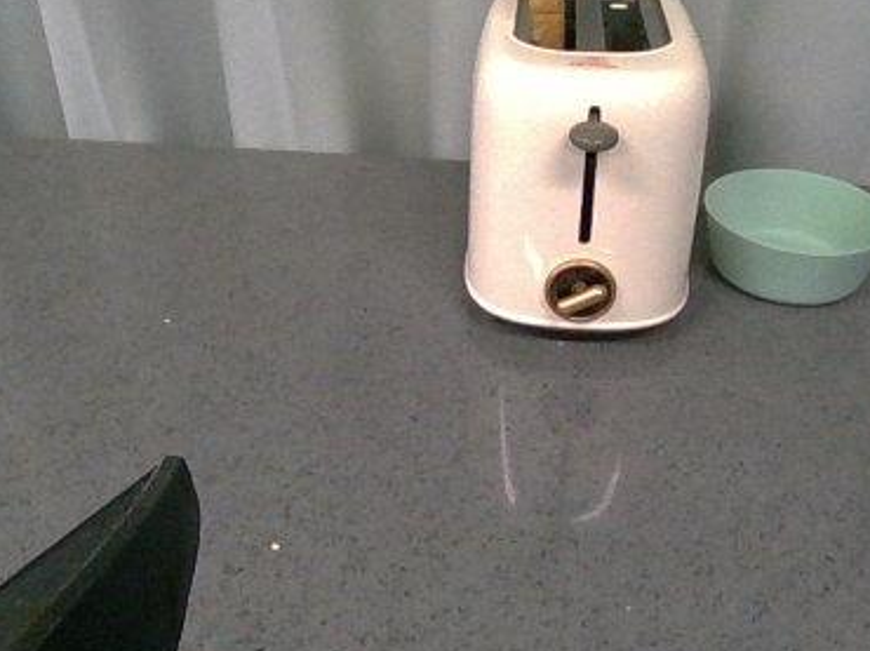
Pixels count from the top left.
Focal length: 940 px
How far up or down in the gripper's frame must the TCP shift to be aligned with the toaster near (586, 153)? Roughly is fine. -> 11 centimeters down.
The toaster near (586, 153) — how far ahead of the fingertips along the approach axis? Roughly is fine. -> ~38 centimeters.
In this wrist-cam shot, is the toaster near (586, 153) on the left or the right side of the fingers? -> Right.
